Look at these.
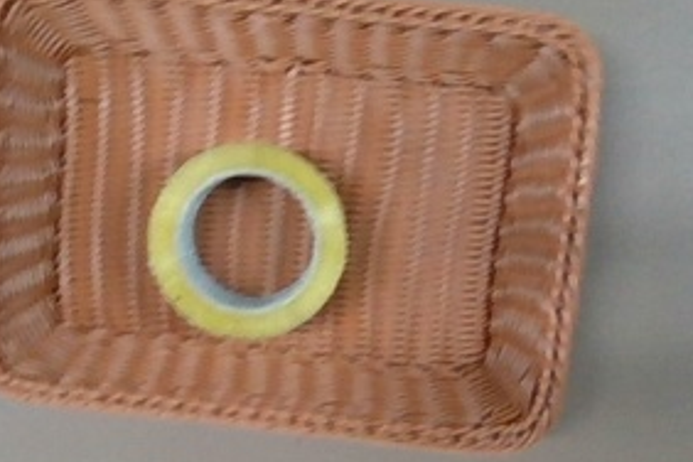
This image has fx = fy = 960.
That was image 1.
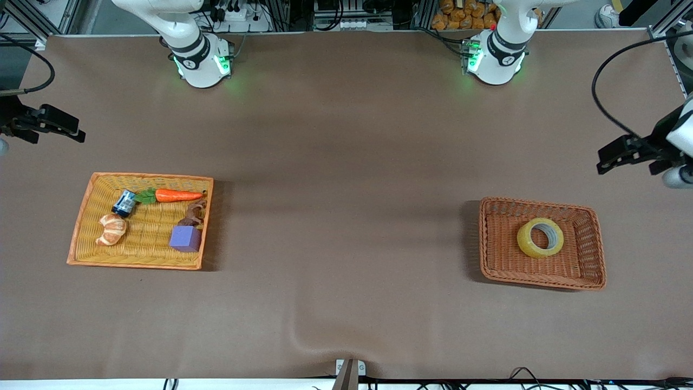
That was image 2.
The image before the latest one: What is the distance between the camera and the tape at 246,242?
Approximately 59.9 cm
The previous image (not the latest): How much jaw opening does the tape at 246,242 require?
Approximately 11.3 cm
